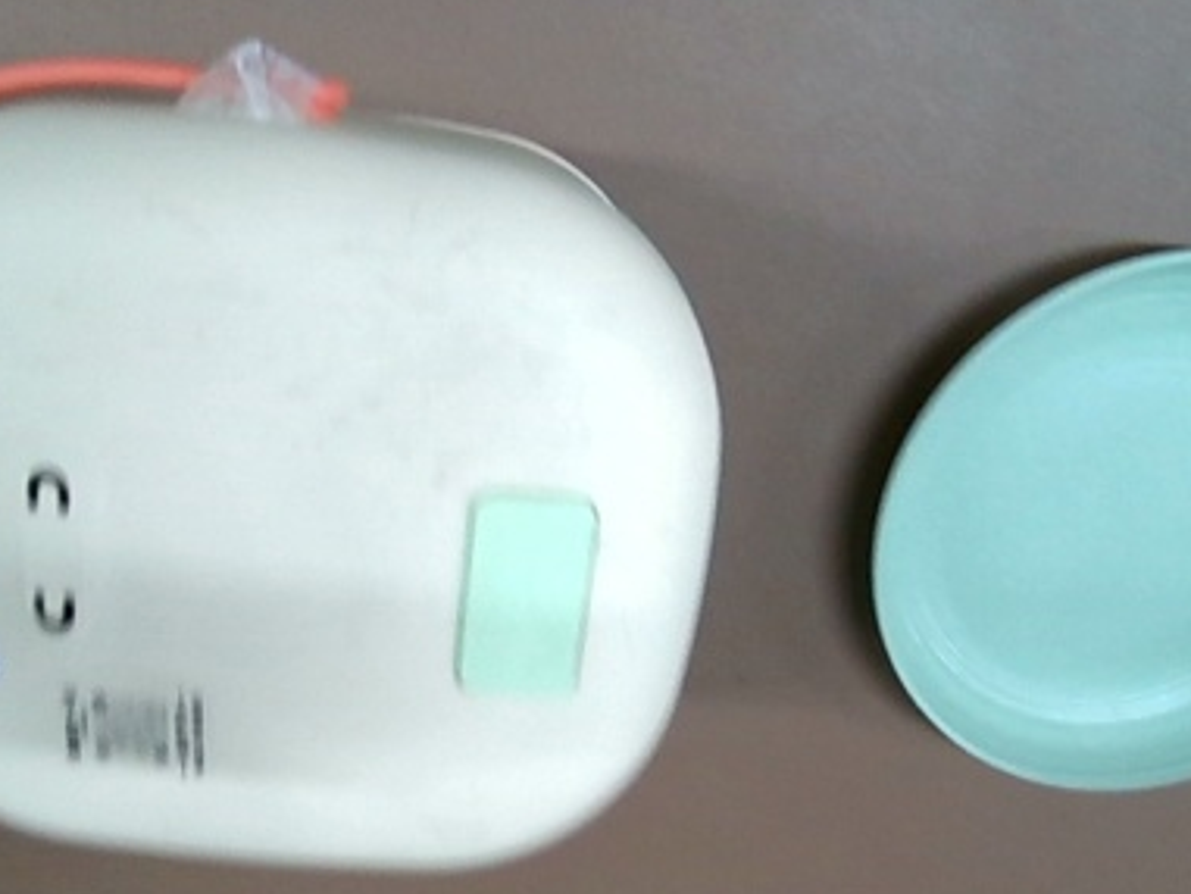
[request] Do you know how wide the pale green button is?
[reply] 26 millimeters
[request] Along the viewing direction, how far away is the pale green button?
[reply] 243 millimeters
